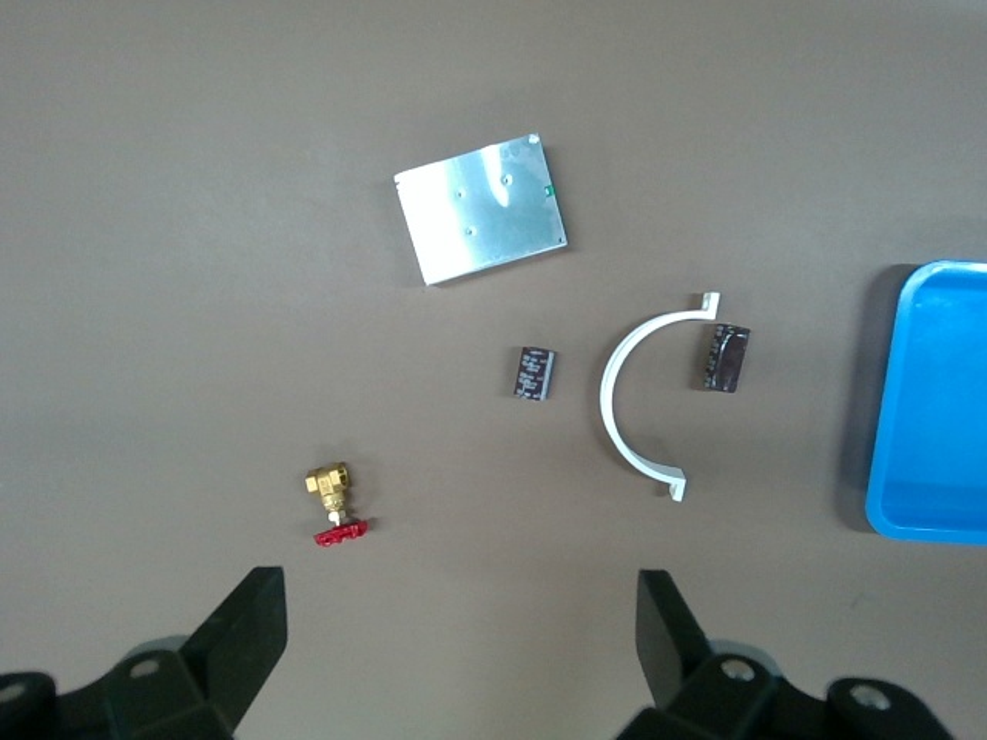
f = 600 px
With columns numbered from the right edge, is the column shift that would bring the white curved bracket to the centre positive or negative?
positive
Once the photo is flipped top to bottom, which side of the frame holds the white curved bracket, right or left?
right
